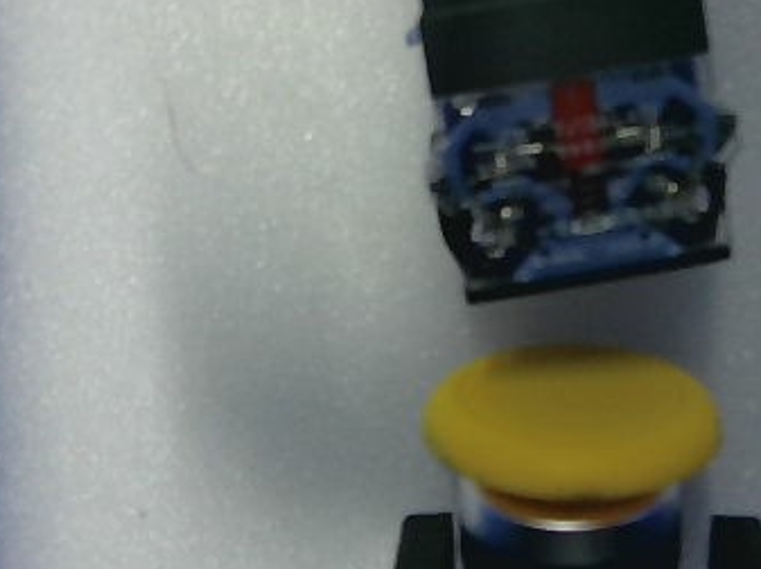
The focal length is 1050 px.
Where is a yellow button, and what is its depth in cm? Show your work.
Position in the image: (547, 423)
Edge pixels: (425, 423), (716, 423)
Size in the image = 716 - 425 = 291 px
Actual size ≈ 3.7 cm
Distance = focal length * actual size / size in the image = 1050 * 3.7 / 291 = 13.4 cm
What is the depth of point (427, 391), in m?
0.158
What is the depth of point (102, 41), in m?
0.149
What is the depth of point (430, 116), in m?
0.151
